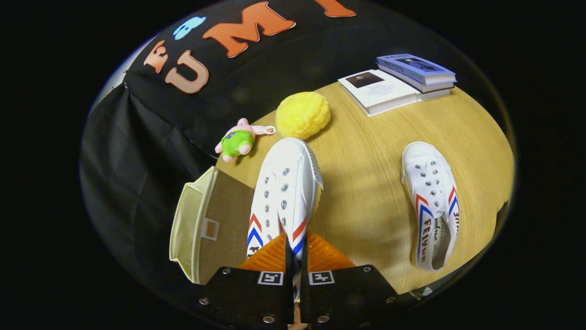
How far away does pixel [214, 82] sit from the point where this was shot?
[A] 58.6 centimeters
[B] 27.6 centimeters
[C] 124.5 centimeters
[A]
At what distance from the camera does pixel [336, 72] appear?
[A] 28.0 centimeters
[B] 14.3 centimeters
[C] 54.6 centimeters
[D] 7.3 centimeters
[C]
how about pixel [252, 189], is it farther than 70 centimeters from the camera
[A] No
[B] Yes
[A]
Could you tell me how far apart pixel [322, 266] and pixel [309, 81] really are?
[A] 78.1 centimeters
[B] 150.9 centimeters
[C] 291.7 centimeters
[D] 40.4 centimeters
[A]
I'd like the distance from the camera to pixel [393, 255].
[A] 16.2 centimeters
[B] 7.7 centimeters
[A]
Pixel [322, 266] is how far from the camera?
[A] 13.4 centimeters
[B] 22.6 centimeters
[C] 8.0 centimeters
[C]
